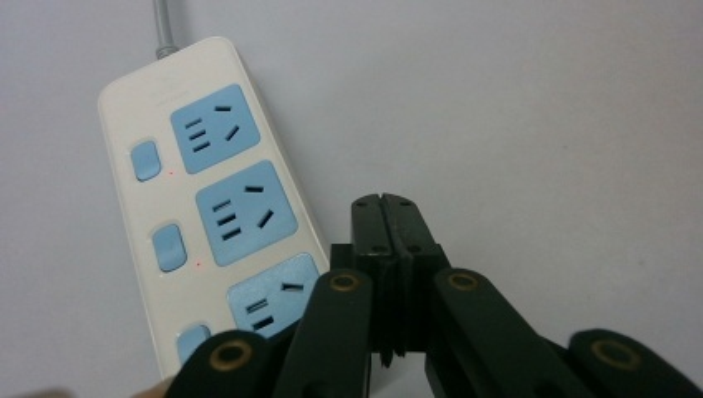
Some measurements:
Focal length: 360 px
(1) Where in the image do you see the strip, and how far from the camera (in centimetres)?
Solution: x=208, y=191, 15 centimeters
